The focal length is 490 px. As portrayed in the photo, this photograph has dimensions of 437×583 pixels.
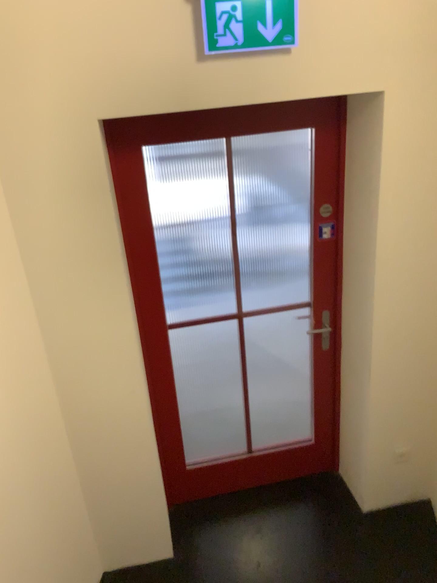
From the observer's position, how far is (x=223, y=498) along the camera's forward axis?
2.80 meters

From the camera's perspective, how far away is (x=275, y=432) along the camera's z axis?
3.37 metres

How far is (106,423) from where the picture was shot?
2111mm

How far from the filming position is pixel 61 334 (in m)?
1.91

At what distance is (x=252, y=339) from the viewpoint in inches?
147

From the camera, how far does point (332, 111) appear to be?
210cm

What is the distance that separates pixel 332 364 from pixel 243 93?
149 cm

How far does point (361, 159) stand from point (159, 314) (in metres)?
1.14

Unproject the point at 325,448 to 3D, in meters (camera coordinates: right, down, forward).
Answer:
(0.62, 0.92, 2.86)

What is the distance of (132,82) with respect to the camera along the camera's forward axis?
161 centimetres

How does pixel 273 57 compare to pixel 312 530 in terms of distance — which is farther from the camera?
pixel 312 530

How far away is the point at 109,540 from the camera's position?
2.36 m

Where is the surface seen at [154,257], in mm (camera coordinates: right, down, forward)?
(-297, -149, 2256)

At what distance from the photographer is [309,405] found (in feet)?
11.2

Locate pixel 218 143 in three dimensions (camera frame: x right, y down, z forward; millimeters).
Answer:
(-4, -620, 2084)

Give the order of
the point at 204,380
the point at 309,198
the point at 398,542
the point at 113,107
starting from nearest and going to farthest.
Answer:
the point at 113,107 < the point at 309,198 < the point at 398,542 < the point at 204,380

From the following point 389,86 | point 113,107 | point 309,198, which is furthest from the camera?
point 309,198

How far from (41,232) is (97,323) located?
0.41m

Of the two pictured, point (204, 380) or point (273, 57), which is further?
point (204, 380)

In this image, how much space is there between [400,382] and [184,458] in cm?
134

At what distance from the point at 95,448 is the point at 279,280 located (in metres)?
1.88

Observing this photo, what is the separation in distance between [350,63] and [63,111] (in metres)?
1.00
